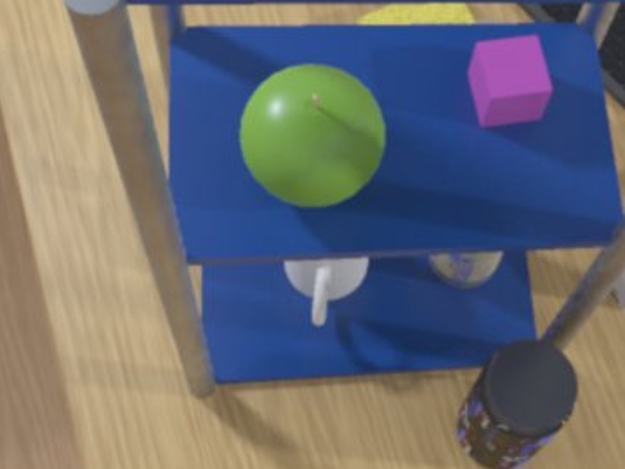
Q1. What's the range from the camera to the jar at x=518, y=403? Give it in centimeters. A rough figure will do.
A1. 83

Q2. Compute the depth of the cube at x=509, y=80 in camera coordinates. Give it in centimeters. A rough figure will do.
A2. 71

Q3. Of the two, the point at x=315, y=101 and the point at x=144, y=158, which is closest to the camera?
A3. point at x=144, y=158

